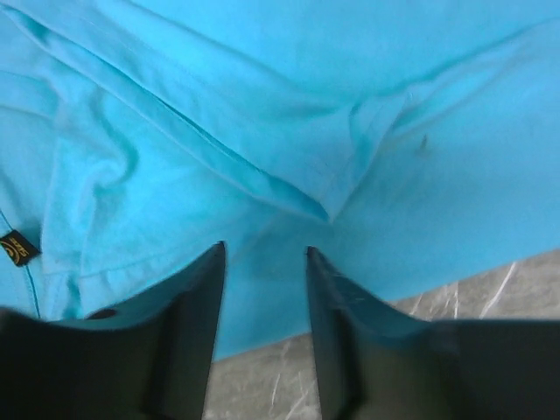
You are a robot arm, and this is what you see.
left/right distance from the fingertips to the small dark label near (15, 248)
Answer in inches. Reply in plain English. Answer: Approximately 4.8 in to the left.
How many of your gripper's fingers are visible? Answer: Two gripper fingers are visible.
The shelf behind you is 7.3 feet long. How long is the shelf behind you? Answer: The shelf behind me is 7.3 feet long.
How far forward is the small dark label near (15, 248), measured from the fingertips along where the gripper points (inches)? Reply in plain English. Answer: 0.3 in in the pointing direction.
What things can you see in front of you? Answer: I can see a crumpled blue garment or cloth with a small dark tag, a grey surface under it, and two dark gripper fingers.
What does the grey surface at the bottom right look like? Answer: Mottled, with paler streaks
